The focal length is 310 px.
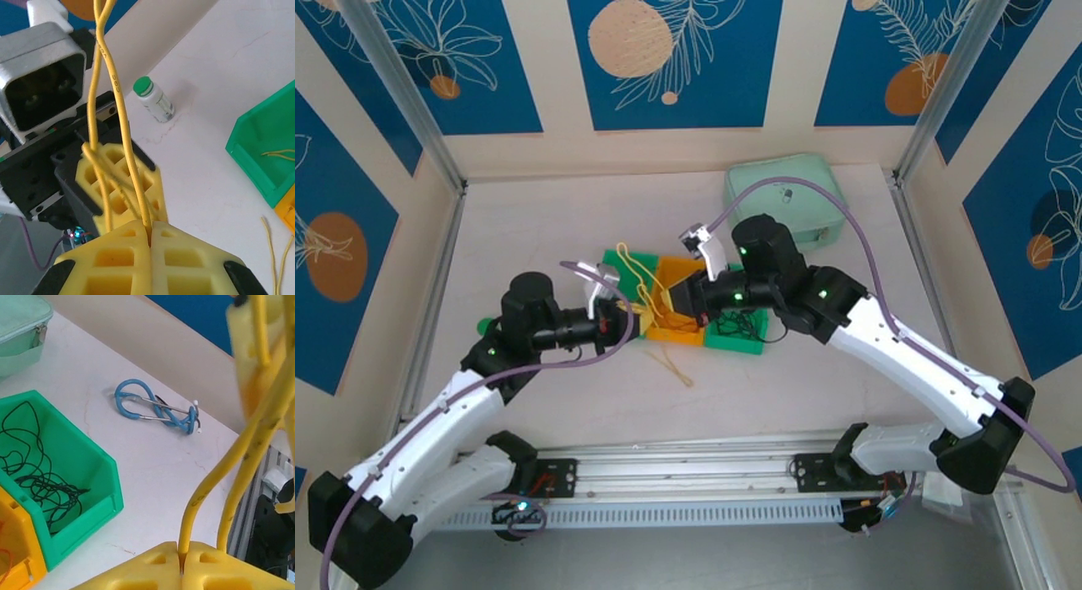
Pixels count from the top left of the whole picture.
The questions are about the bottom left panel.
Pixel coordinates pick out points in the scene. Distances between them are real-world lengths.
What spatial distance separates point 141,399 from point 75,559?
0.37 meters

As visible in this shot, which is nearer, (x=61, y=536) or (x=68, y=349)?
(x=61, y=536)

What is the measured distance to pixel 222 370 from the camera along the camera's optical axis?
727 mm

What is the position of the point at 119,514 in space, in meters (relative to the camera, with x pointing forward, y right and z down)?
(0.423, -0.037, 0.096)

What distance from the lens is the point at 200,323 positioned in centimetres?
70.2

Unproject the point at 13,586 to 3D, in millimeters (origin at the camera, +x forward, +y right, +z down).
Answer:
(276, -114, 122)

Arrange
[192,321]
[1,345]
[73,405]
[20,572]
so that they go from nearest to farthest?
[20,572] < [1,345] < [73,405] < [192,321]

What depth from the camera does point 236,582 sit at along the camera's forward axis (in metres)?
0.07

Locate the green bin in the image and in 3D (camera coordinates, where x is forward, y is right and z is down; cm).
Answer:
(93,500), at (39.9, -6.6, 7.2)

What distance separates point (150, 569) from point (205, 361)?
70.9cm

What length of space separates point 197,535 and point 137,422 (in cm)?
23.7

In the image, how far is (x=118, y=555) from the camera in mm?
380

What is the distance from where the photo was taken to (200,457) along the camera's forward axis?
59.5 cm

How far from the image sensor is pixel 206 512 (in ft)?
1.63

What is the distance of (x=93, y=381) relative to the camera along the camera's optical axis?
619 millimetres

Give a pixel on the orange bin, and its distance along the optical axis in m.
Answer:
(9, 583), 0.274 m

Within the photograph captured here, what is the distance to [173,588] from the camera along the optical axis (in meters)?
0.07

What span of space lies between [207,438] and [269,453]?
0.19 m

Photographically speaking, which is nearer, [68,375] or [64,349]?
[68,375]
